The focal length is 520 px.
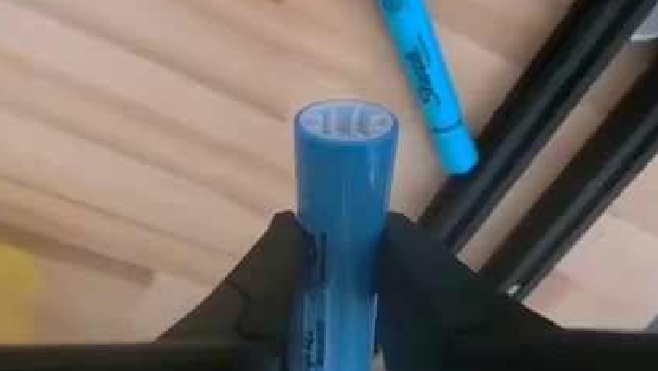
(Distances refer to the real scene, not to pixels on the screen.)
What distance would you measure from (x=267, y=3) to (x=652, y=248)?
0.269 metres

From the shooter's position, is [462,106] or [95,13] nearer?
[95,13]

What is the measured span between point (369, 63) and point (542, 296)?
0.636 ft

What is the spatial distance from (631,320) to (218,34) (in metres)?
0.320

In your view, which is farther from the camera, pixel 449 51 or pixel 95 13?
pixel 449 51

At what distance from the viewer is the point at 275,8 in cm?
21.7

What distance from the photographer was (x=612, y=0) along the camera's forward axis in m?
0.219

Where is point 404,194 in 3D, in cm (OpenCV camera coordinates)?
(3.9, 0.4, 27.8)

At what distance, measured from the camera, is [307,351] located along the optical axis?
4.13 inches

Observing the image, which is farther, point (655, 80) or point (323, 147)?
point (655, 80)

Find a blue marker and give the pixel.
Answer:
(340, 203)

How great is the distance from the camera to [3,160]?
9.31 inches

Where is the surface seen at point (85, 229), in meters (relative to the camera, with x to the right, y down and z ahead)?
(-0.129, 0.023, 0.264)

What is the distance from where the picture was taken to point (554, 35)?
9.49 inches

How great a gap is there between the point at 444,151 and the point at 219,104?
0.357 feet

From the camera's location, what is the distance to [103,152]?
24.1cm

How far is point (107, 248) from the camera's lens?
0.273 m

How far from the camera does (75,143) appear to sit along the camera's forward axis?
237 millimetres
